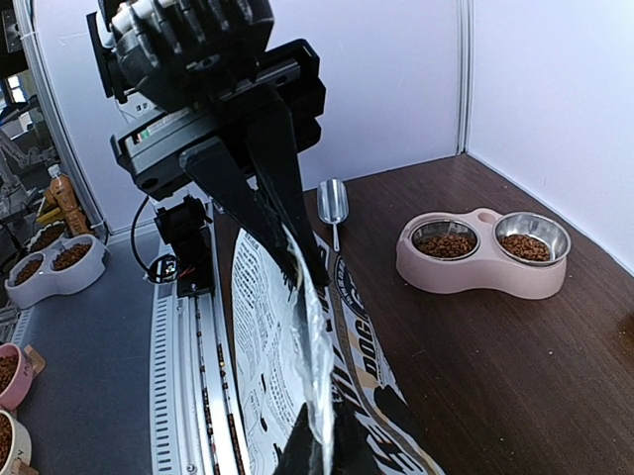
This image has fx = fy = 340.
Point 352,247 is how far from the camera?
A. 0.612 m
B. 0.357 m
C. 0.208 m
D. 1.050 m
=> A
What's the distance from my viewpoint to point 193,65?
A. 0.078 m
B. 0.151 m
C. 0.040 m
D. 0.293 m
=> A
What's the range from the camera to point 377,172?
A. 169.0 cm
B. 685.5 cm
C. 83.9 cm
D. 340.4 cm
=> C
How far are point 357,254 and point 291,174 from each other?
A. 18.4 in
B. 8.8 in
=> A
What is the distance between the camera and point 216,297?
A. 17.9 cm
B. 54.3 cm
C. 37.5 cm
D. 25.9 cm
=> B
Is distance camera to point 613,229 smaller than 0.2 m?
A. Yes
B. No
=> B
